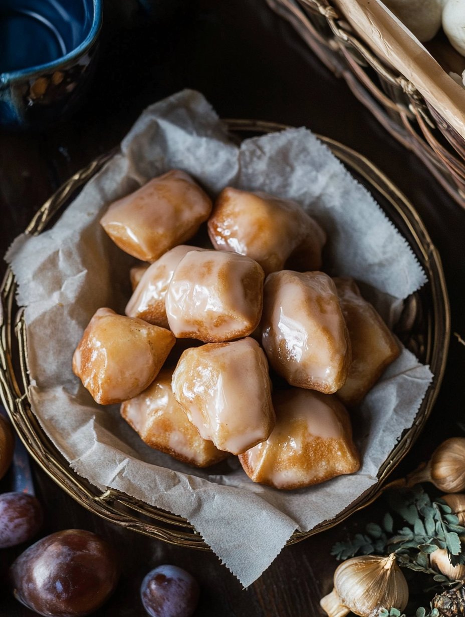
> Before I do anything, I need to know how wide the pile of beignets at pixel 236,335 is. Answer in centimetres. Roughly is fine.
19 centimetres
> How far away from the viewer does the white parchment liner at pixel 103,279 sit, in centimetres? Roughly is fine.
59 centimetres
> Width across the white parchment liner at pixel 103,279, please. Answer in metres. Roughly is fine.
0.28 metres
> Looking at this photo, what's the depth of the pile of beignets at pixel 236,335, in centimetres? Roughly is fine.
54 centimetres
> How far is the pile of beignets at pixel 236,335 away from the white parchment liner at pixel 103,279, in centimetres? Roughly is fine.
10 centimetres
